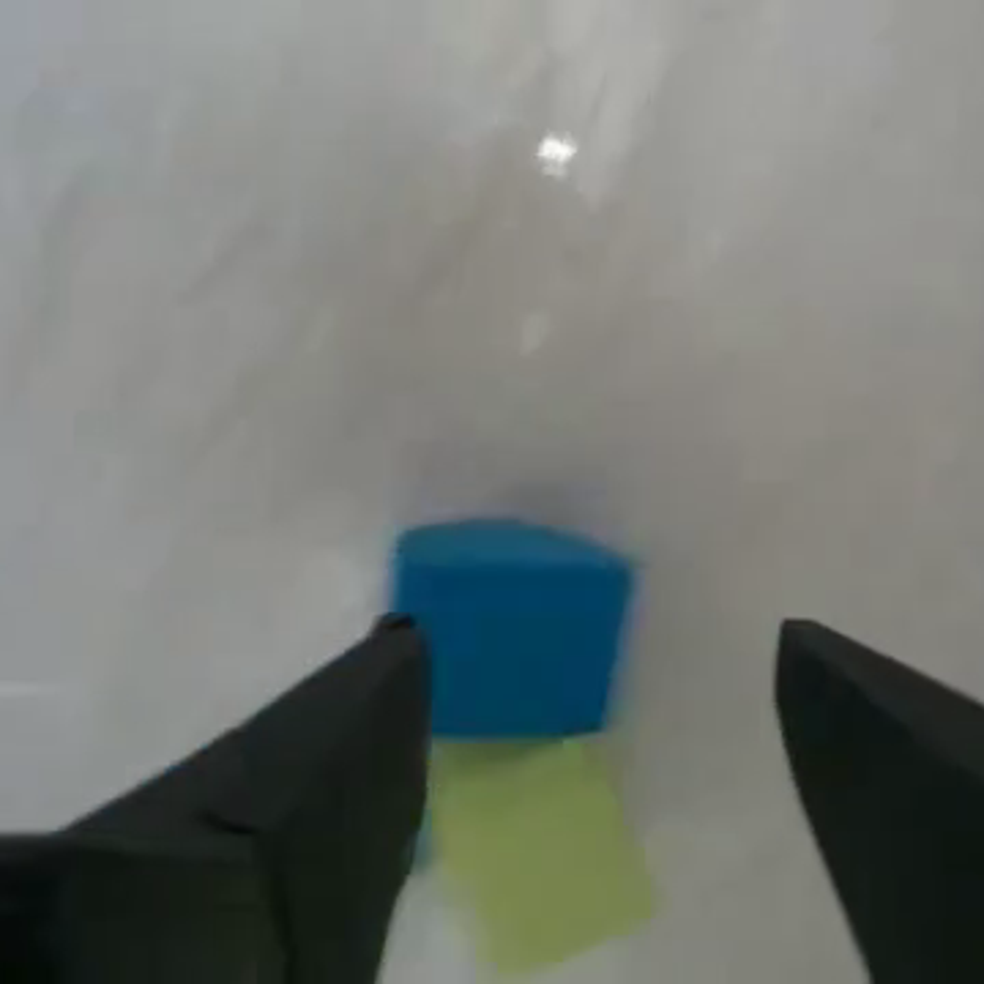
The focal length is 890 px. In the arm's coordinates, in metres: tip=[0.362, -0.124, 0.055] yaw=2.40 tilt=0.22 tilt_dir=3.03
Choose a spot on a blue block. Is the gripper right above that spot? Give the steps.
Blue block: at (512, 630)
Spot straight below the gripper: (579, 612)
Offset right in the picture ≈ -0.009 m
Offset up in the picture ≈ -0.002 m
Picture right, in the arm's axes = (cos(yaw), sin(yaw)) = (cos(2.40), sin(2.40)) = (-0.737, 0.675)
Picture up, in the arm's axes = (-sin(yaw), cos(yaw)) = (-0.675, -0.737)
Move = offset right × picture right + offset up × picture up = -0.009 × (-0.737, 0.675) + (-0.002) × (-0.675, -0.737) = (0.008, -0.005) m
Target = tip + move = (0.362, -0.124) + (0.008, -0.005) = (0.370, -0.129) m
Distance to move = √(0.008² + (-0.005)²) = 0.009 m
Lined up (within 0.02 m)? 0.009 < 0.02, so yes
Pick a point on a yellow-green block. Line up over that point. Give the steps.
Yellow-green block: at (534, 851)
Spot straight below the gripper: (579, 612)
Offset right in the picture ≈ -0.005 m
Offset up in the picture ≈ -0.042 m
Picture right, in the arm's axes = (cos(yaw), sin(yaw)) = (cos(2.40), sin(2.40)) = (-0.737, 0.675)
Picture up, in the arm's axes = (-sin(yaw), cos(yaw)) = (-0.675, -0.737)
Move = offset right × picture right + offset up × picture up = -0.005 × (-0.737, 0.675) + (-0.042) × (-0.675, -0.737) = (0.032, 0.028) m
Target = tip + move = (0.362, -0.124) + (0.032, 0.028) = (0.394, -0.096) m
Distance to move = √(0.032² + 0.028²) = 0.043 m
Lined up before the move (within 0.02 m)? 0.043 ≥ 0.02, so no
